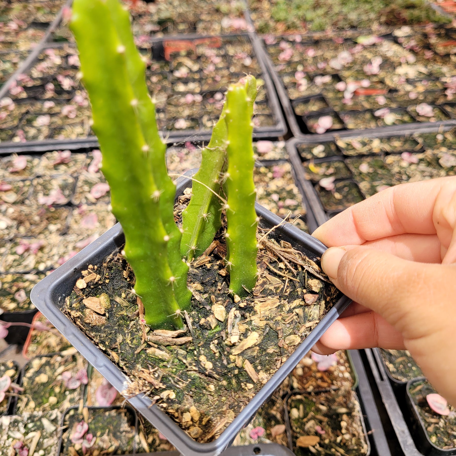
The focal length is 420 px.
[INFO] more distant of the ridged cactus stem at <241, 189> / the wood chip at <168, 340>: the wood chip
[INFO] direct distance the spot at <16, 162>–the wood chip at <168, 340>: 25.1 cm
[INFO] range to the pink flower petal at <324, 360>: 24.1 cm
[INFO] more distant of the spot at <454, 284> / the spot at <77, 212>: the spot at <77, 212>
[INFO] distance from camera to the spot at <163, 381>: 15.0 cm
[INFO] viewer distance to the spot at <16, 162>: 33.8 cm
